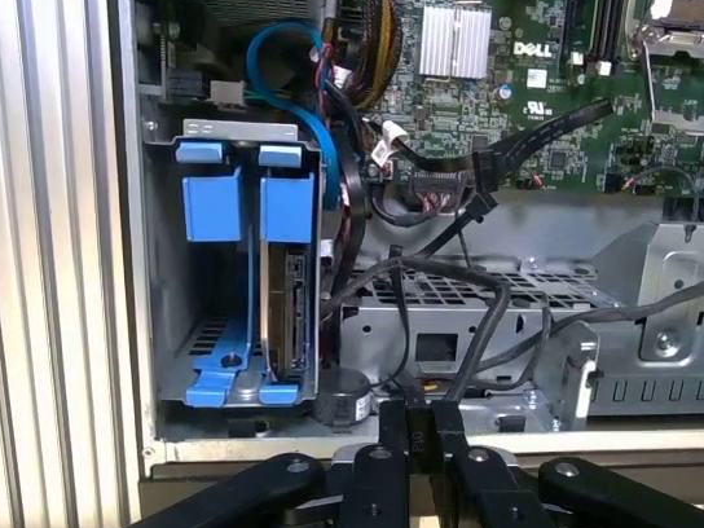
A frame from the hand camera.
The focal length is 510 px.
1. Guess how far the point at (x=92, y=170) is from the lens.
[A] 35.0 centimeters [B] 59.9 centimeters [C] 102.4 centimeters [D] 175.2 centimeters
[A] 35.0 centimeters
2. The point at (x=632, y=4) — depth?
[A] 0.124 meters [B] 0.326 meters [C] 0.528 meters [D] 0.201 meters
[B] 0.326 meters
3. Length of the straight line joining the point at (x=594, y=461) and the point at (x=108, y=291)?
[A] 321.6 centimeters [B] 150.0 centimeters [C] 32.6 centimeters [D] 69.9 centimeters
[C] 32.6 centimeters
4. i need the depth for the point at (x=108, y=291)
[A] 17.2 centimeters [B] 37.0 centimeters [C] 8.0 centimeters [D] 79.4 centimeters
[B] 37.0 centimeters
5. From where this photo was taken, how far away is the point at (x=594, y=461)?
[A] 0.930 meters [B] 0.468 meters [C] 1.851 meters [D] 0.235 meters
[D] 0.235 meters
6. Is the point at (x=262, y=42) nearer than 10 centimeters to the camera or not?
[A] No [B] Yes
[A] No
